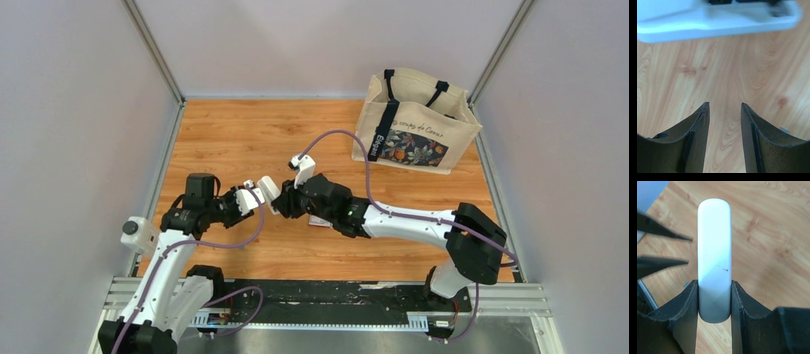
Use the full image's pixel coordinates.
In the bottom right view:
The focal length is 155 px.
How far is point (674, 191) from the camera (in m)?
0.46
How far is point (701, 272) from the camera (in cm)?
12.7
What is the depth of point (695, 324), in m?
0.12
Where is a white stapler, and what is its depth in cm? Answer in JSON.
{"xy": [714, 253], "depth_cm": 12.6}
